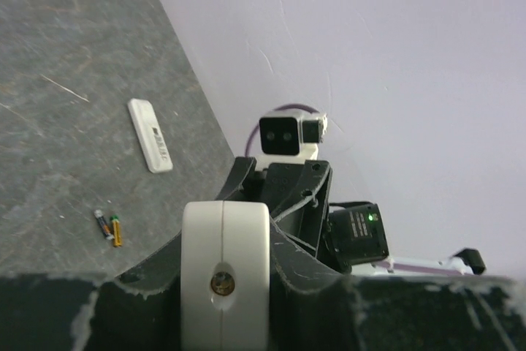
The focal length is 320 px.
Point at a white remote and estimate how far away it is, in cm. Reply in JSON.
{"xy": [140, 107], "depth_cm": 53.6}
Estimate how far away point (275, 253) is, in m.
0.092
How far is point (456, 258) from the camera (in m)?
0.427
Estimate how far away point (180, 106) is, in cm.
66.6
